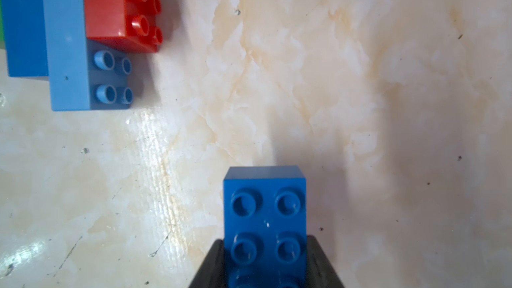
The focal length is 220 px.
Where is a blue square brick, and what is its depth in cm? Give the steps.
Pixel: (264, 191)
Edges: (224, 238), (306, 237)
Size in the image = √((306 - 224)² + (238 - 237)²) = 82 px
Physical size ≈ 3.0 cm
Depth = focal length × physical size / size in the image = 220 × 3.0 / 82 = 8.0 cm
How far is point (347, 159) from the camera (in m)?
0.147
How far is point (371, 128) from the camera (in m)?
0.147
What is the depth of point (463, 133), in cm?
15.0
